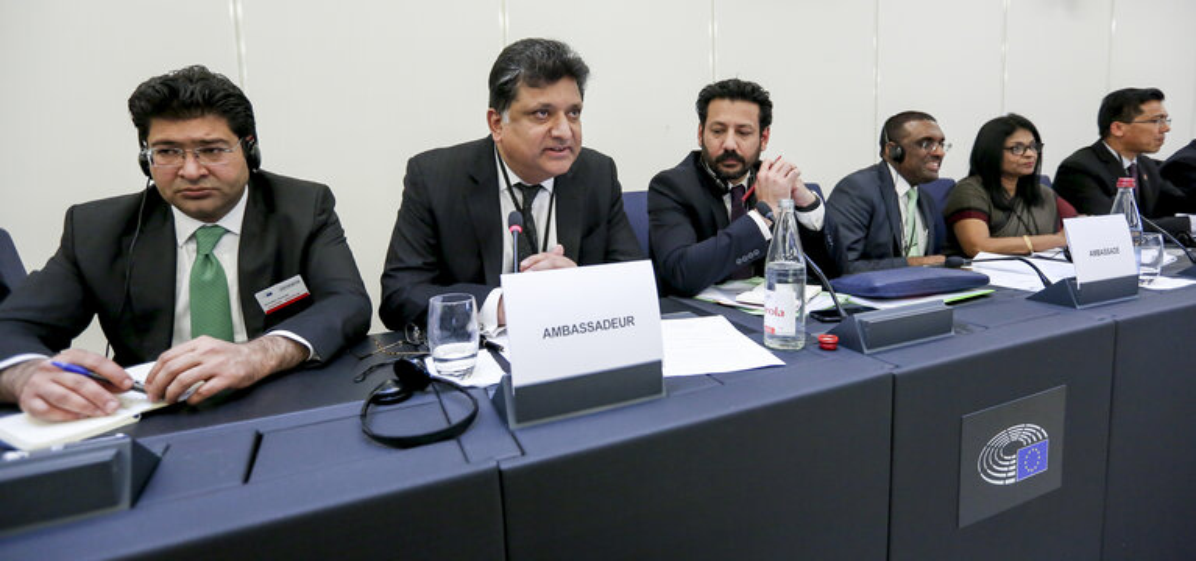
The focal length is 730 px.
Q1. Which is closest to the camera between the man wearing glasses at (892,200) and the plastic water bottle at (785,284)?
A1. The plastic water bottle.

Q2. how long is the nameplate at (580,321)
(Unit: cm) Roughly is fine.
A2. 23 centimetres.

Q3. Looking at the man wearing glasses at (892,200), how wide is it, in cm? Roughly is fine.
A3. 44 centimetres.

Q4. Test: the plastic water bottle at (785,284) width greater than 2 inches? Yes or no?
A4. Yes.

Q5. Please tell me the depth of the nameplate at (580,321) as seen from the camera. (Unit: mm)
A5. 1091 millimetres.

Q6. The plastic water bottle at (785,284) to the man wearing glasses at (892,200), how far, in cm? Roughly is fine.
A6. 171 centimetres.

